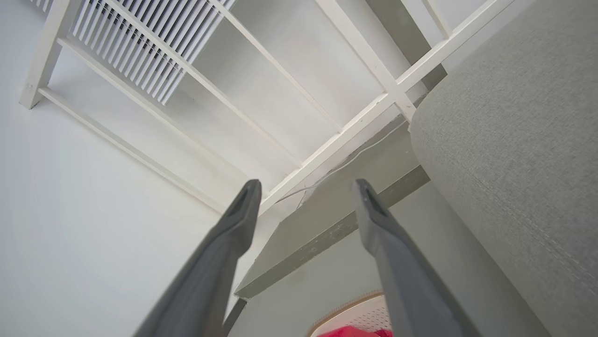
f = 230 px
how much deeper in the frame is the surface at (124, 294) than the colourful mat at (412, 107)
Can't see any colourful mat

The basket and the surface at (472, 176): which is further from the camera?
The basket

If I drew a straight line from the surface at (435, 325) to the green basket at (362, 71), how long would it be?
Green basket not found

